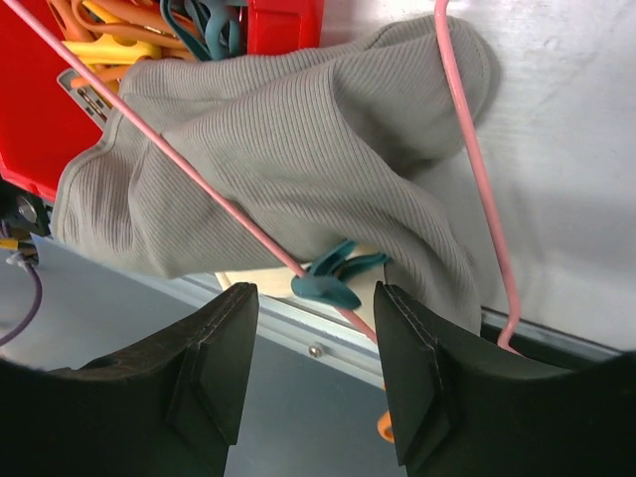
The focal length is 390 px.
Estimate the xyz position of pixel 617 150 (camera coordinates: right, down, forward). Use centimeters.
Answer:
(11.0, -3.2, 14.2)

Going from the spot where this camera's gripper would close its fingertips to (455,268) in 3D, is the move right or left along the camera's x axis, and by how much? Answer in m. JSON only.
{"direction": "right", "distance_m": 0.055}

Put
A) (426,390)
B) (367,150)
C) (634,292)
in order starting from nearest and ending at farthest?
(426,390)
(367,150)
(634,292)

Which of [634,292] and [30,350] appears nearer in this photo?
[634,292]

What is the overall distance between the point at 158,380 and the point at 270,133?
0.09 metres

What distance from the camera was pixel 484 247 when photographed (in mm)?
184

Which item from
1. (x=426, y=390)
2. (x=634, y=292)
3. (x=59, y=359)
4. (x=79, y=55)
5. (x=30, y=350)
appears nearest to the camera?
(x=426, y=390)

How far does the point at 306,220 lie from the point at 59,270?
42.6cm

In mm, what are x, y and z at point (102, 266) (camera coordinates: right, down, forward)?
(-214, 30, 390)

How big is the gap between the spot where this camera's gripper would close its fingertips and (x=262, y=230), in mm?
40

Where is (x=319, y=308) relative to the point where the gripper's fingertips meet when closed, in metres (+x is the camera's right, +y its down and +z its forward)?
(0.005, 0.029, 0.111)

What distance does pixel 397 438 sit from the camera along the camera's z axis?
108mm

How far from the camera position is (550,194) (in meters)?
0.16

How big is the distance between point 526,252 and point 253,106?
0.13 m

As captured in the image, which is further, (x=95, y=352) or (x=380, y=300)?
(x=95, y=352)

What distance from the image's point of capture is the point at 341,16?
16.8 cm

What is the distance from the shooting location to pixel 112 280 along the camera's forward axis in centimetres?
39.4

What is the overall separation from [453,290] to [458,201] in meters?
0.05

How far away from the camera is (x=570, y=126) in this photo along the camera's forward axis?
0.14 meters

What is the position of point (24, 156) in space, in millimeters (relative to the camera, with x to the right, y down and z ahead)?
(-170, -47, 225)

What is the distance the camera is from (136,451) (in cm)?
6.1

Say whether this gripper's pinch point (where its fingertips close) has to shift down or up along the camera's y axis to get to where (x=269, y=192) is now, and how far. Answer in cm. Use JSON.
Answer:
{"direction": "up", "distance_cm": 3.6}

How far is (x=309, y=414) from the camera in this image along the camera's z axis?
322 millimetres

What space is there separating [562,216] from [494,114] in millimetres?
51

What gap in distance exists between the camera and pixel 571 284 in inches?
6.73

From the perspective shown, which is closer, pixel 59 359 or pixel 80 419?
pixel 80 419

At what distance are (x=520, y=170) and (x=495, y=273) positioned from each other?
0.05m
